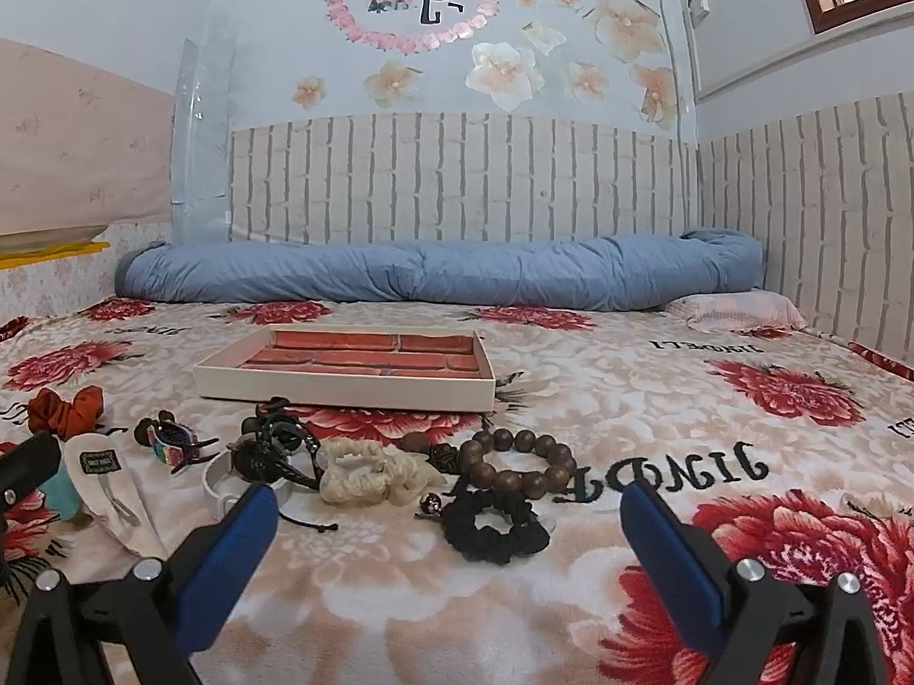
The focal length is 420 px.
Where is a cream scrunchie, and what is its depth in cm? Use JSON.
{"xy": [365, 472], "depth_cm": 27.0}
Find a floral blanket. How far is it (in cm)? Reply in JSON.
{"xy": [380, 661], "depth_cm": 13.7}
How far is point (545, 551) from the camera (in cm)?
21.3
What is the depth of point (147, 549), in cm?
16.8
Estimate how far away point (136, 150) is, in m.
1.001
